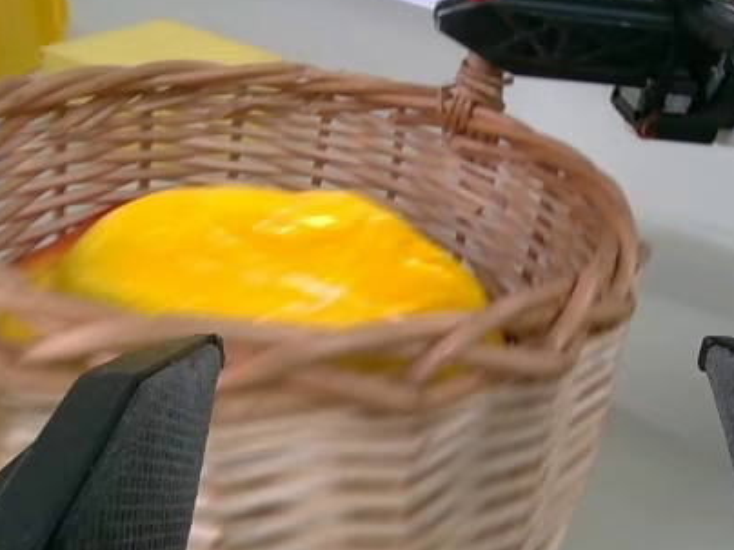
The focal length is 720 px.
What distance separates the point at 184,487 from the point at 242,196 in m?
0.170

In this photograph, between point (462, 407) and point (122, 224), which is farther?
point (122, 224)

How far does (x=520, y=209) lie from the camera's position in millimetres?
247

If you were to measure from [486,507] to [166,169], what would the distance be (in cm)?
18.5

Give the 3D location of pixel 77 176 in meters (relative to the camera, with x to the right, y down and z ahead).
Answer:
(-0.102, -0.034, 0.258)

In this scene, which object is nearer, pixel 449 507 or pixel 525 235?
pixel 449 507

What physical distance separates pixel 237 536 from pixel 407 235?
139 mm

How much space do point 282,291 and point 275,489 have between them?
0.093 m

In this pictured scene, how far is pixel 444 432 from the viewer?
0.419 feet

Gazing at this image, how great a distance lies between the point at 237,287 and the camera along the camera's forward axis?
0.211 meters

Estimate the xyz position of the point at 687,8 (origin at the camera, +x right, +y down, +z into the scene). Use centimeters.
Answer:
(10.0, -8.4, 22.3)

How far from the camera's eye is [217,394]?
0.113 m

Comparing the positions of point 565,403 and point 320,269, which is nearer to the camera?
point 565,403

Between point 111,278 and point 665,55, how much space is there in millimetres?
187

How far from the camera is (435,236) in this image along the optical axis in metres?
0.276

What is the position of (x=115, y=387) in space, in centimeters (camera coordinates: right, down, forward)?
(-2.7, 1.2, 7.7)

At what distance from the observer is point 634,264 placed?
0.175 meters

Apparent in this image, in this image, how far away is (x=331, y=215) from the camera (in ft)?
0.813

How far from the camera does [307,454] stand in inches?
4.85

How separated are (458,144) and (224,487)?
0.171 m

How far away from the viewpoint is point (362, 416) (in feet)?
0.397
